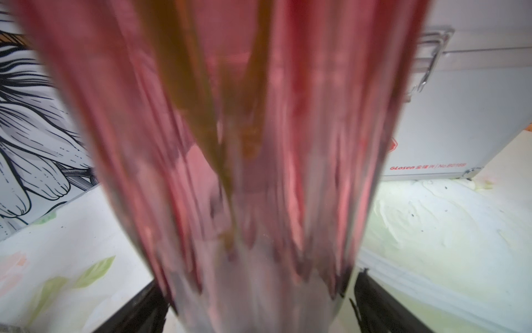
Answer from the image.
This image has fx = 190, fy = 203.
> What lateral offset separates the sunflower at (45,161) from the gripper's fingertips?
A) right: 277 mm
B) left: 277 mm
B
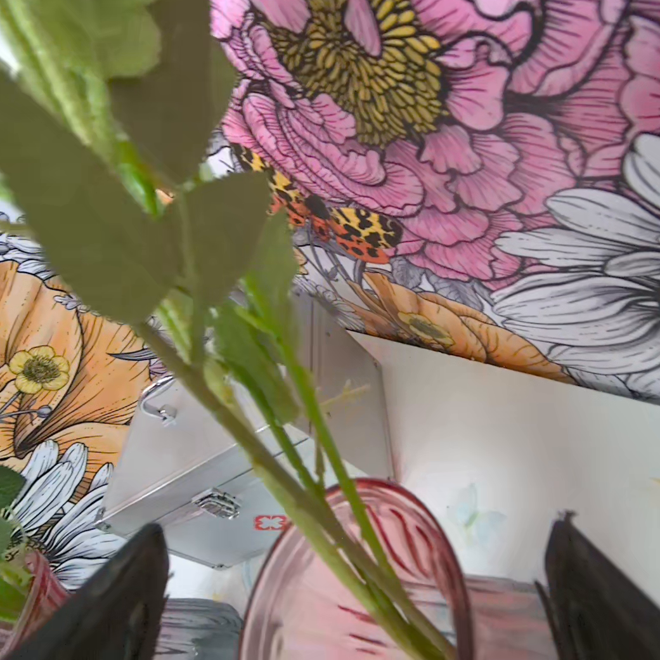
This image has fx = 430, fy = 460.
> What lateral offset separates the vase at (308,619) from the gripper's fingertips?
Left: 20 mm.
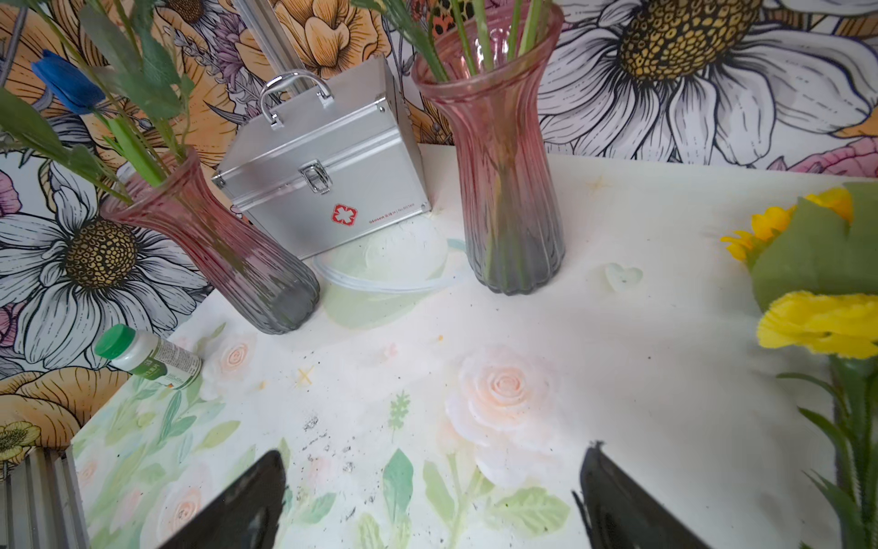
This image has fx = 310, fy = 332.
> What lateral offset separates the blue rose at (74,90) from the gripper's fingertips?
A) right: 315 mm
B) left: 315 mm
B
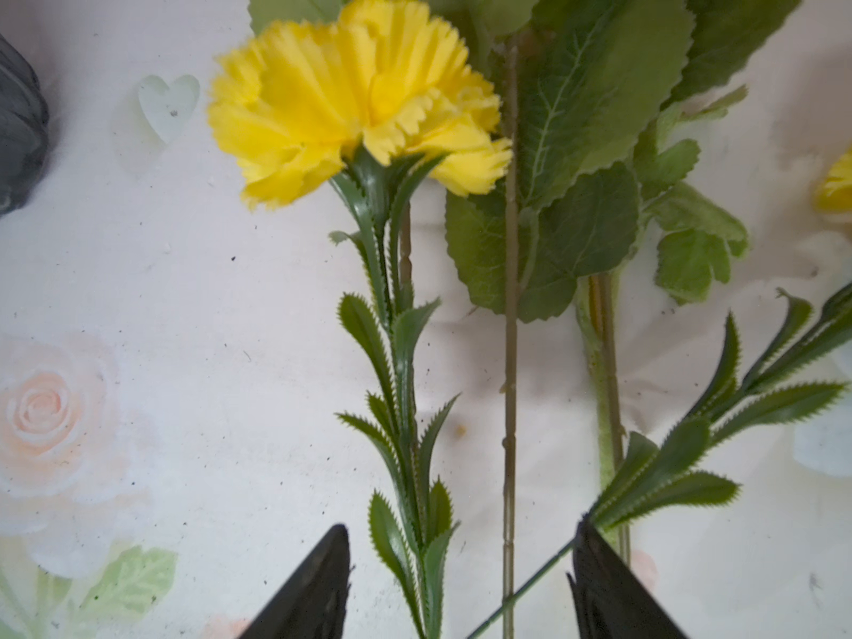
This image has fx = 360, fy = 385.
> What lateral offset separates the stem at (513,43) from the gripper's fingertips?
Right: 14 mm.
